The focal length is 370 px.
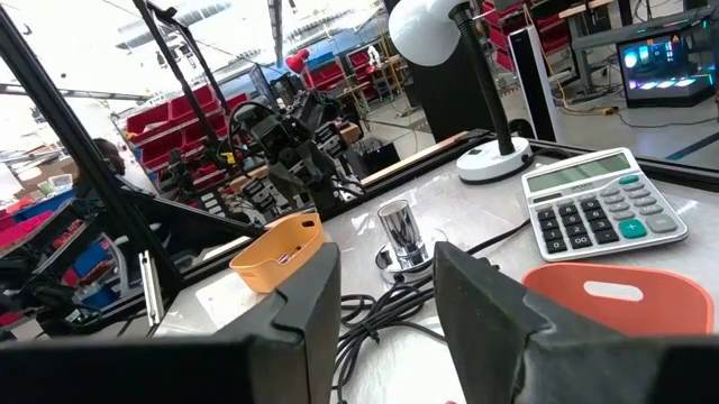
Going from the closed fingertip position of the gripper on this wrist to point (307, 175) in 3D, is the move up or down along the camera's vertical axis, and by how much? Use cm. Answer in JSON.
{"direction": "up", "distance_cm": 6.2}

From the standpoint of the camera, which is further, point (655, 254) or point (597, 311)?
point (655, 254)

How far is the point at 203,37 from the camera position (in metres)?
3.881

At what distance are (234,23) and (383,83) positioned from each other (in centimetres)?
178.8

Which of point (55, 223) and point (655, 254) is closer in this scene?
point (655, 254)

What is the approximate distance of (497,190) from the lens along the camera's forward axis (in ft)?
1.827

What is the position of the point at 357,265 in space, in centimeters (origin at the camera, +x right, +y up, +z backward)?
(-0.3, -9.0, -52.1)

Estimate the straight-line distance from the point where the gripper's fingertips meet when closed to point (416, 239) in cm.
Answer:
33.9

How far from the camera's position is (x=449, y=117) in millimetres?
2704

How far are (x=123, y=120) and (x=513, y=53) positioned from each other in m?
3.675

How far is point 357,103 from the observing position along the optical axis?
4.435m

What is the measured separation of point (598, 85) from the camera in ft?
10.763

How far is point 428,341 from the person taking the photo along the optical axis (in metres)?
0.333

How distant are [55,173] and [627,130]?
467.2 cm

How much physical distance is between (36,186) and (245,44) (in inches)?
95.45

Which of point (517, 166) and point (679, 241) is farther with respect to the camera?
point (517, 166)

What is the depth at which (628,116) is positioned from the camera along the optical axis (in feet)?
8.508

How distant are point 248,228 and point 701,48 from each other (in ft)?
9.835

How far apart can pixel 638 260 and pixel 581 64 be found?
3.583 metres

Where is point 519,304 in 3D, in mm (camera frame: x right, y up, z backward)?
(31, -20, -70)

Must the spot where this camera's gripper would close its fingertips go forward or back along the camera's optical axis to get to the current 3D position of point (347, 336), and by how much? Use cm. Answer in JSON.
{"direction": "forward", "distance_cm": 25.4}

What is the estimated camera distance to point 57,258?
0.640 m

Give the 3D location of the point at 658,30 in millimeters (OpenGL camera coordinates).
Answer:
(1962, 1124, -2382)

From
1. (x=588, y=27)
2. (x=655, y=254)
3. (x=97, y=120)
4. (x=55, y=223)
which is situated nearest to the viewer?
(x=655, y=254)

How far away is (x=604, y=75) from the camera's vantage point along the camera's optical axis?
3.306m

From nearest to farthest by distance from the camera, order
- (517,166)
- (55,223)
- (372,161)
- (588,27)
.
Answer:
(517,166)
(55,223)
(372,161)
(588,27)

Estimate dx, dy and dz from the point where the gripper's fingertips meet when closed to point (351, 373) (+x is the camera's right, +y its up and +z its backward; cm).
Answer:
(-1.9, -13.8, -22.4)
